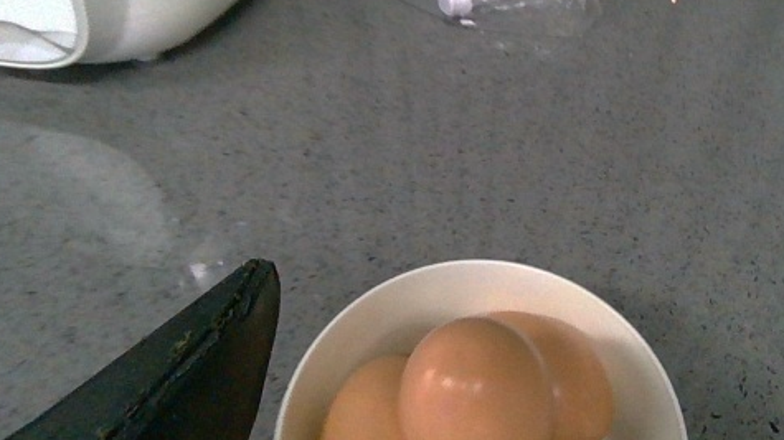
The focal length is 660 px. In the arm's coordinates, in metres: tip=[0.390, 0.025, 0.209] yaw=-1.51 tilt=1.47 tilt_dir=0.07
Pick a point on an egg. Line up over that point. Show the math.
Egg: at (476, 397)
Spot straight below the gripper: below the image
Offset right in the image ≈ -0.009 m
Offset up in the image ≈ 0.024 m
Image right, in the arm's axes = (cos(yaw), sin(yaw)) = (cos(-1.51), sin(-1.51)) = (0.061, -0.998)
Image up, in the arm's axes = (-sin(yaw), cos(yaw)) = (0.998, 0.061)
Move = offset right · image right + offset up · image up = -0.009 · (0.061, -0.998) + 0.024 · (0.998, 0.061) = (0.023, 0.010) m
Goal = tip + move = (0.390, 0.025) + (0.023, 0.010) = (0.413, 0.035) m
Distance to move = √(0.023² + 0.010²) = 0.025 m
Lined up before moving (within 0.02 m)? 0.025 ≥ 0.02, so no
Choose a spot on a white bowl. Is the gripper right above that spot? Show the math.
White bowl: at (337, 328)
Spot straight below the gripper: below the image
Offset right in the image ≈ -0.053 m
Offset up in the image ≈ 0.063 m
Image right, in the arm's axes = (cos(yaw), sin(yaw)) = (cos(-1.51), sin(-1.51)) = (0.061, -0.998)
Image up, in the arm's axes = (-sin(yaw), cos(yaw)) = (0.998, 0.061)
Move = offset right · image right + offset up · image up = -0.053 · (0.061, -0.998) + 0.063 · (0.998, 0.061) = (0.060, 0.057) m
Goal = tip + move = (0.390, 0.025) + (0.060, 0.057) = (0.450, 0.082) m
Distance to move = √(0.060² + 0.057²) = 0.083 m
Lined up (within 0.02 m)? 0.083 ≥ 0.02, so no
